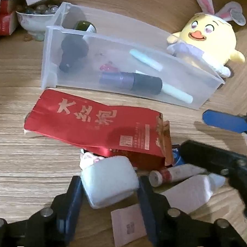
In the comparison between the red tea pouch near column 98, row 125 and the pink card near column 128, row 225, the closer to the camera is the pink card.
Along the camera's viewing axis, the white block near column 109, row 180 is 10 centimetres out.
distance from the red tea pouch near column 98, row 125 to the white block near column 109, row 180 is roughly 6 centimetres
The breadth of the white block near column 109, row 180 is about 4 centimetres.
